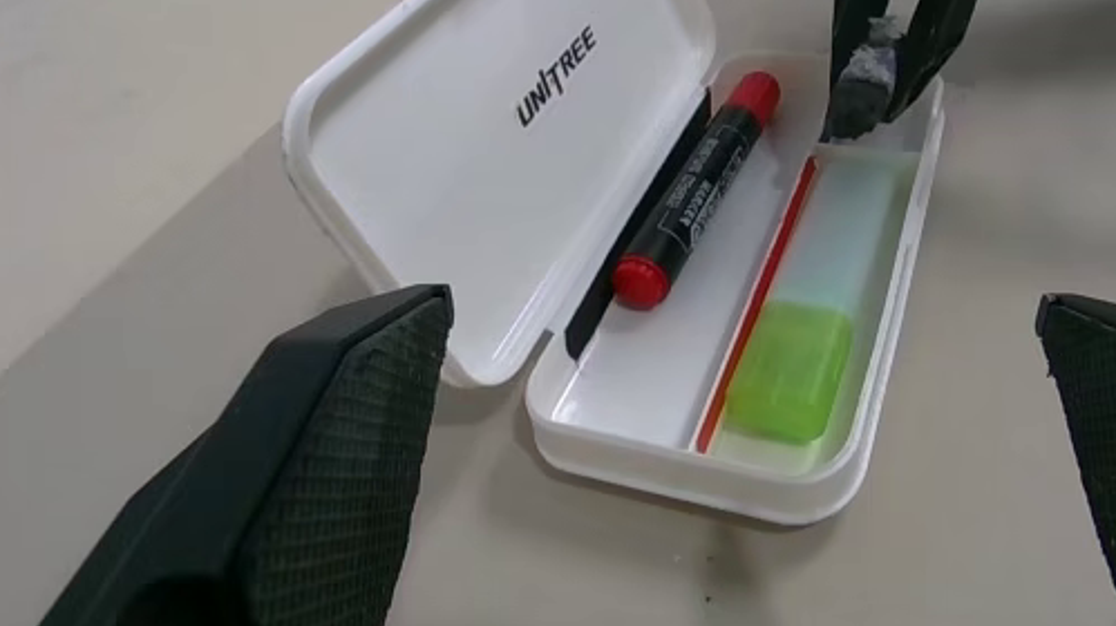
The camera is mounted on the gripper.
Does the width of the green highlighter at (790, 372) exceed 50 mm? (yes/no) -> no
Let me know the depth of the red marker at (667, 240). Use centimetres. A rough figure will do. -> About 26 cm.
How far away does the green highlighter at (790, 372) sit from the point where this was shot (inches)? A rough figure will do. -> I'd estimate 9 in.
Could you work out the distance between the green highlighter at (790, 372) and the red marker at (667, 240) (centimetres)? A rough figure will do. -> ~6 cm
